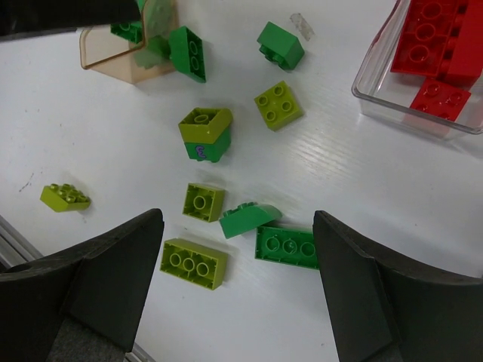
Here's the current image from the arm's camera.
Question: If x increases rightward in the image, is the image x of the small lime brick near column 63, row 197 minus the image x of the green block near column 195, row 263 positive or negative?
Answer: Negative.

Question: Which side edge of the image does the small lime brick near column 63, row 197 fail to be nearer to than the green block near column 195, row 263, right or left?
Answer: Right.

